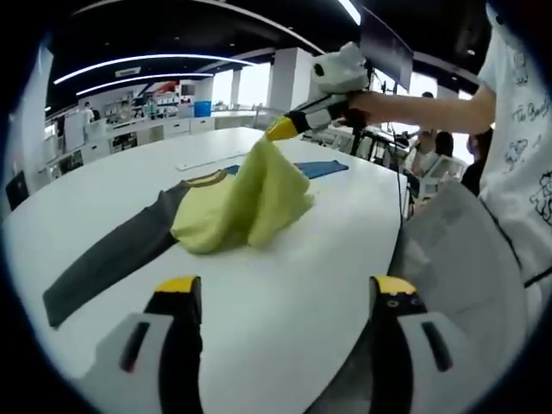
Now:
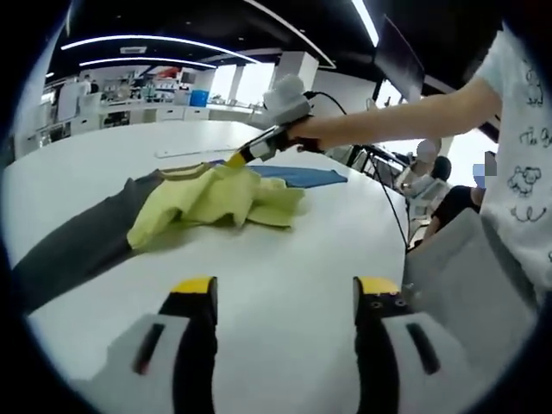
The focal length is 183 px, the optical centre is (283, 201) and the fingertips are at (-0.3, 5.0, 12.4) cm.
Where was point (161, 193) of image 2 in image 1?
[190, 199]
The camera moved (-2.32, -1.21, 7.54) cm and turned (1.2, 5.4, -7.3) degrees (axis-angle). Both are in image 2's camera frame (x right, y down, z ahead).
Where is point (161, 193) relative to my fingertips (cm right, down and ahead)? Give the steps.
In image 1: (190, 199)
Lens distortion: too large to triangulate
Depth ≈ 25.7 cm
Right of the camera ≈ -20.4 cm
Down from the camera ≈ -1.3 cm
From the fingertips = (right, down, depth) - fingertips = (-20.4, -1.3, 25.7) - (-0.3, 5.0, 12.4) = (-20.1, -6.3, 13.3) cm
Would the fingertips close on that exact spot? no
